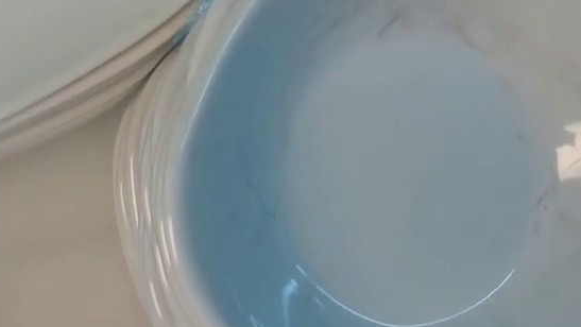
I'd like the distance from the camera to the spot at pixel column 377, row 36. Looks like 21.9 centimetres.
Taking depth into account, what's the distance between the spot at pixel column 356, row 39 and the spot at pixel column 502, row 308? It's about 7.4 centimetres.
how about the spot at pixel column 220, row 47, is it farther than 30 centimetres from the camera no
